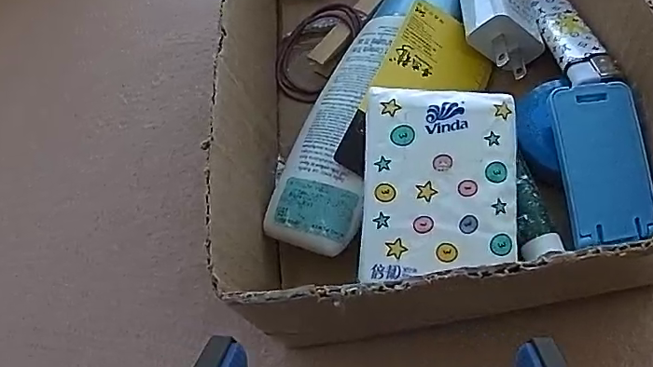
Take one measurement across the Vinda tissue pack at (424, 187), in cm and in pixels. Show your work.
Real size: about 5.3 cm
Edge pixels: (363, 184), (516, 193)
Size in the image = sqrt((516 - 363)^2 + (193 - 184)^2) = 153 px
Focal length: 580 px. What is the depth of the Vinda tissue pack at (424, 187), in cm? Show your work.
Depth = focal length * real size / size in the image = 580 * 5.3 / 153 = 20.1 cm
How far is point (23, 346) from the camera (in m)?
0.252
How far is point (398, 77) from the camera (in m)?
0.234
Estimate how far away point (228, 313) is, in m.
0.240
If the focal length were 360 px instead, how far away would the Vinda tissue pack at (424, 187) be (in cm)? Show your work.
Depth = focal length * real size / size in the image = 360 * 5.3 / 153 = 12.5 cm
